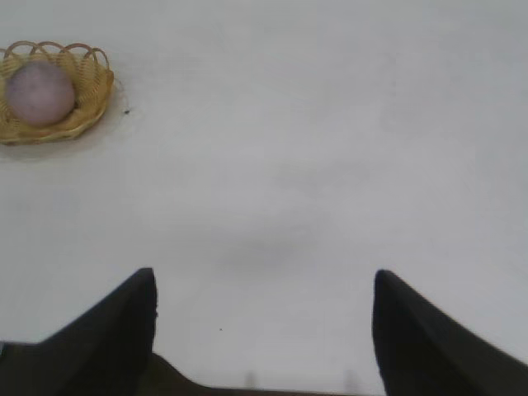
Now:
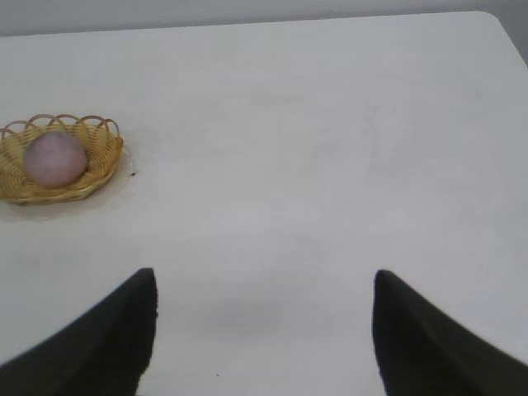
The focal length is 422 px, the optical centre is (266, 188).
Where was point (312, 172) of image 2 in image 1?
[322, 113]
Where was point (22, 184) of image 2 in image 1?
[7, 121]
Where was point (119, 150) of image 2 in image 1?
[109, 85]
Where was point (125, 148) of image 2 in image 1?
[117, 81]
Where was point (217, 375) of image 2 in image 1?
[219, 330]
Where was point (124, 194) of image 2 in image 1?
[117, 134]
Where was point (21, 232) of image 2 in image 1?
[9, 174]
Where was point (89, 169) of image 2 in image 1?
[78, 106]
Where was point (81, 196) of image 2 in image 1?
[71, 136]
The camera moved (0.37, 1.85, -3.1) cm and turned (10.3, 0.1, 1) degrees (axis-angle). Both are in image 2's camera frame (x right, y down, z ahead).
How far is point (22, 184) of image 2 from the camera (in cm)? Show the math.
Same point in image 1: (7, 121)
Lens distortion: small
With the camera's turn undone = (7, 121) rotated by (-10.3, -0.1, -1) degrees = (8, 202)
Parallax in y = 202 - 184 = 18 px
Pixels from centre = 202 - 188 = 14 px
Depth = (focal length × move down - pixels from centre × move ahead) / parallax = (422 × 1.85 - 14 × (-3.1)) / 18 = (780.7 - (-43.4)) / 18 = 824.1 / 18 = 45.8 cm
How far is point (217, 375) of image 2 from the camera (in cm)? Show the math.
Same point in image 1: (219, 330)
Lens distortion: small
With the camera's turn undone = (219, 330) rotated by (-10.3, -0.1, -1) degrees = (218, 422)
Parallax in y = 422 - 375 = 47 px
Pixels from centre = 422 - 188 = 234 px
Depth = (focal length × move down - pixels from centre × move ahead) / parallax = (422 × 1.85 - 234 × (-3.1)) / 47 = (780.7 - (-725.4)) / 47 = 1506.1 / 47 = 32.0 cm
